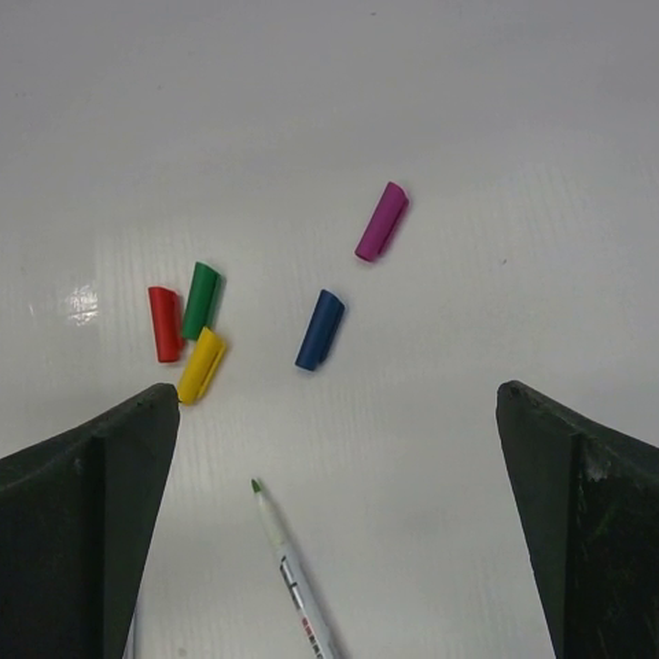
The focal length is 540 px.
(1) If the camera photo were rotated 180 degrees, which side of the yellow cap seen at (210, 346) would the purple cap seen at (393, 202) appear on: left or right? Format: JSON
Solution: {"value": "left"}
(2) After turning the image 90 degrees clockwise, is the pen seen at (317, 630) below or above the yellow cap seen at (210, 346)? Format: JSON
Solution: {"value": "below"}
